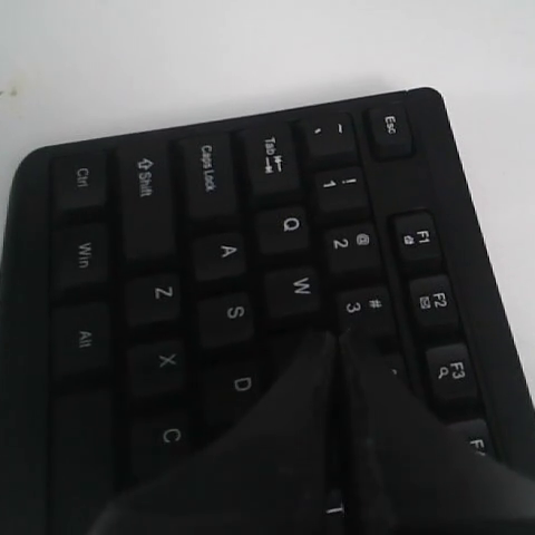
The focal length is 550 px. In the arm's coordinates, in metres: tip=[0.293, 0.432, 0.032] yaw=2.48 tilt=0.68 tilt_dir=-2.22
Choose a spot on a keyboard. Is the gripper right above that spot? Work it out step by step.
Keyboard: pixel (197, 256)
Where the gripper would land: (331, 408)
Offset right in the image ≈ -0.039 m
Offset up in the image ≈ 0.040 m
Image right, in the arm's axes = (cos(yaw), sin(yaw)) = (cos(2.48), sin(2.48)) = (-0.789, 0.614)
Image up, in the arm's axes = (-sin(yaw), cos(yaw)) = (-0.614, -0.789)
Move = offset right * image right + offset up * image up = -0.039 * (-0.789, 0.614) + 0.040 * (-0.614, -0.789) = (0.006, -0.056) m
New position = tip + move = (0.293, 0.432) + (0.006, -0.056) = (0.299, 0.376) m
Length of the move = sqrt(0.006^2 + (-0.056)^2) = 0.056 m
Lined up (within 0.02 m)? 0.056 >= 0.02, so no
